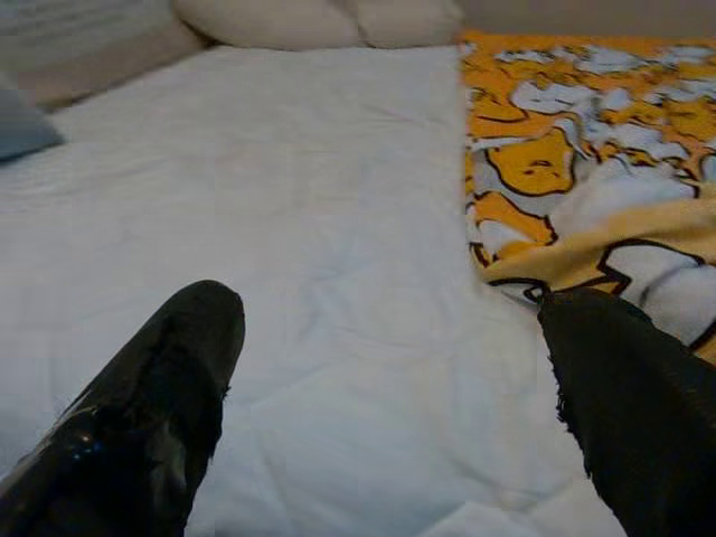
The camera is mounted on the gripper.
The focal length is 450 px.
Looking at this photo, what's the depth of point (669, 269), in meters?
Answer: It's 0.285 meters away.
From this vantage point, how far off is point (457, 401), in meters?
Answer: Approximately 0.295 meters.
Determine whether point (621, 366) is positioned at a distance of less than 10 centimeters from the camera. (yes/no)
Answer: Yes
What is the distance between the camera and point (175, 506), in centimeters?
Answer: Close to 6.5 centimeters.
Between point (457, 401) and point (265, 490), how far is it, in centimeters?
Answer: It comes to 13.1 centimeters.
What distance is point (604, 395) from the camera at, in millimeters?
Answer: The camera is 79 millimeters from point (604, 395).
